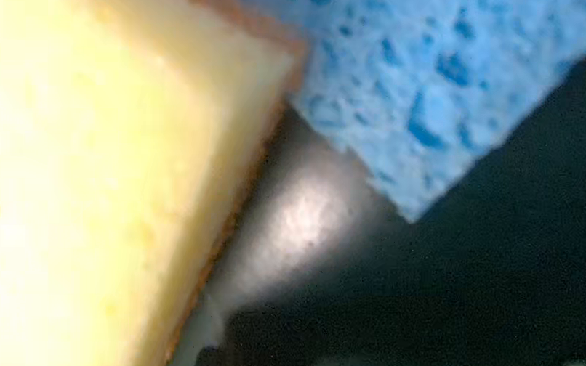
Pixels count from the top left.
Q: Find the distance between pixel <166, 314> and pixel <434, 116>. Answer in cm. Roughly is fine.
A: approximately 4 cm
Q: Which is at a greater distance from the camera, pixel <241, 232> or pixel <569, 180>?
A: pixel <241, 232>
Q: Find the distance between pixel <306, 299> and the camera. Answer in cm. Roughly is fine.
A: approximately 9 cm
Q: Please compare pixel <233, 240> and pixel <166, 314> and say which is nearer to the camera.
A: pixel <166, 314>
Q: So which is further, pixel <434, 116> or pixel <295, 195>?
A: pixel <295, 195>
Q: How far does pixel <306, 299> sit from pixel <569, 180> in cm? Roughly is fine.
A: approximately 4 cm
